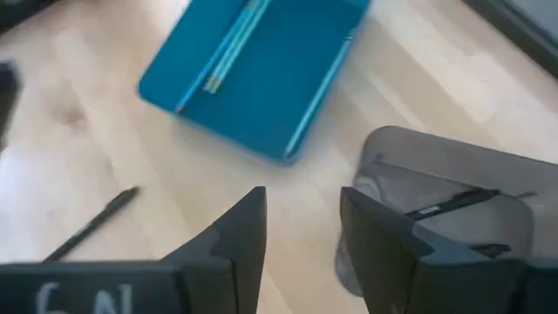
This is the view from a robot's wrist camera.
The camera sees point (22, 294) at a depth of 33 mm.
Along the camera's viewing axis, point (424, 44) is 342 mm out.
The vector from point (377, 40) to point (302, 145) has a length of 166 mm.
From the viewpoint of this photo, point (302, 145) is 326 mm away.
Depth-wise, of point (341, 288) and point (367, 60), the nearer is point (341, 288).
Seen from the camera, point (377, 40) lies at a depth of 351 mm.
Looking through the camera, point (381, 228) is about 73 mm away.
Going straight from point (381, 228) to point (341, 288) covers 244 mm.
